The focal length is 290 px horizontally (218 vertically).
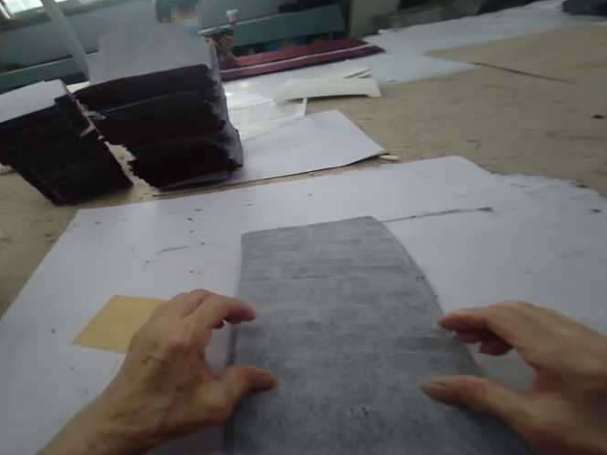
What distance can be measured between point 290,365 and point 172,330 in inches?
3.96

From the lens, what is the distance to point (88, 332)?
0.24m

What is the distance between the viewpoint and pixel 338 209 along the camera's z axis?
1.289 ft

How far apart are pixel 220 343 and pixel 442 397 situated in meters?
0.15

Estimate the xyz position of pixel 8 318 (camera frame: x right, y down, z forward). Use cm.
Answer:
(-31.2, 13.3, 24.1)

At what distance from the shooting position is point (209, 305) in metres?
0.19

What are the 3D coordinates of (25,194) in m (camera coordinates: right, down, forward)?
(-0.537, -0.088, 0.455)

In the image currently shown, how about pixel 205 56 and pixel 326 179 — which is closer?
pixel 205 56

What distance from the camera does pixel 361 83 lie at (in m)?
0.79

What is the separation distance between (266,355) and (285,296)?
66 mm

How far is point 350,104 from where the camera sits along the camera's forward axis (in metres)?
0.71

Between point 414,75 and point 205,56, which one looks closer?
point 205,56

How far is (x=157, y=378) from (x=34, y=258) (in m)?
0.34

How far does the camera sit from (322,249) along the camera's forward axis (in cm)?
32.5

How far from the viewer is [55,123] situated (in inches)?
12.77

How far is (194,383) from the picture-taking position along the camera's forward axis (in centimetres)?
15.1

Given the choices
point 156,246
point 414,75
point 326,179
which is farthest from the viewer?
point 414,75

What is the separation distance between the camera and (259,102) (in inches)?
30.43

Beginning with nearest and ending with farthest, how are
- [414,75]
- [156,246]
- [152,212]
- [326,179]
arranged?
[156,246], [152,212], [326,179], [414,75]

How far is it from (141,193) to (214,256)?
0.26m

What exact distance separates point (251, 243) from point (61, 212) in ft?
1.18

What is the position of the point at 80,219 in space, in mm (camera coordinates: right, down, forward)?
(-351, -16, 393)
